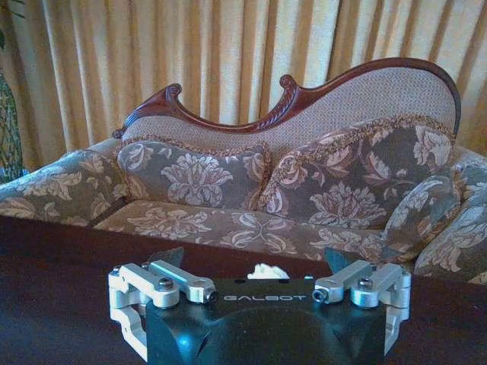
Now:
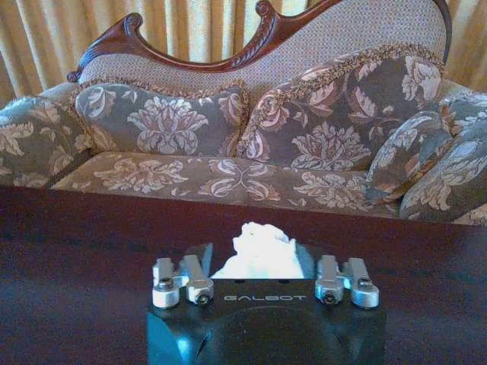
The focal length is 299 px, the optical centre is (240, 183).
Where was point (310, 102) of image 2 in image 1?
[327, 163]
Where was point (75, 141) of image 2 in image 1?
[114, 190]
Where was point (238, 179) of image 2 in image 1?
[258, 231]
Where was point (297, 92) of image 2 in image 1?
[315, 154]
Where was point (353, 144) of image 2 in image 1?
[368, 204]
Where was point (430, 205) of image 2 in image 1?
[441, 266]
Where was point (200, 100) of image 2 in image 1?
[227, 158]
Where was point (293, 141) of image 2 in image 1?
[311, 198]
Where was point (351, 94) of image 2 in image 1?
[365, 158]
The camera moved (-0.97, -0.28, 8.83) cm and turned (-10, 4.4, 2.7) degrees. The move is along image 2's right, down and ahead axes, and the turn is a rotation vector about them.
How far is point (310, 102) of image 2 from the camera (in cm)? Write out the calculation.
In image 1: (327, 163)
Lens distortion: small
Without the rotation = (327, 163) rotated by (10, -4.4, -2.7) degrees = (302, 107)
Shift in x = 302 - 310 = -8 px, too small to triangulate
Depth ≈ 113.6 cm
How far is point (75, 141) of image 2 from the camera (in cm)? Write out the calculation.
In image 1: (114, 190)
Lens distortion: small
Without the rotation = (114, 190) rotated by (10, -4.4, -2.7) degrees = (84, 144)
Shift in x = 84 - 75 = 9 px, too small to triangulate
Depth ≈ 117.4 cm
